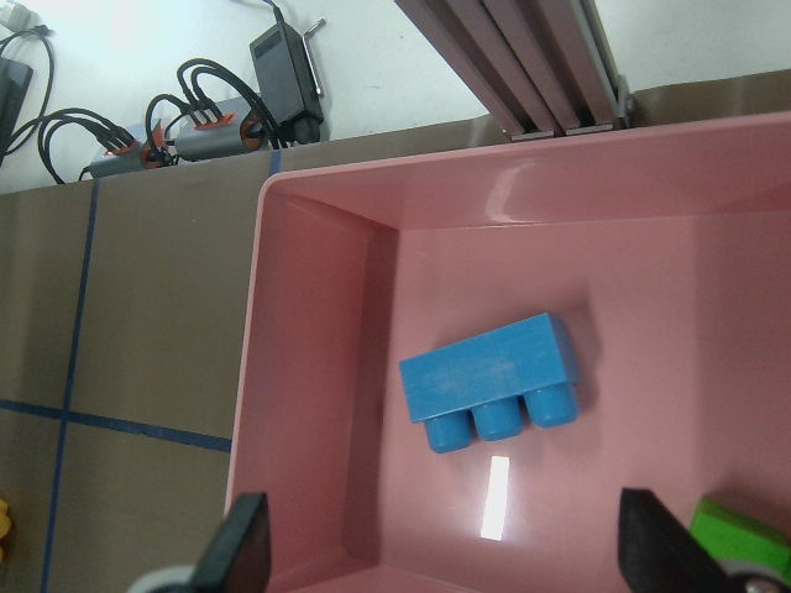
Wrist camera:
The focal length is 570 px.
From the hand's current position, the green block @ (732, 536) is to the right.
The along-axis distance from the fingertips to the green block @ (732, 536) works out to 4 inches.
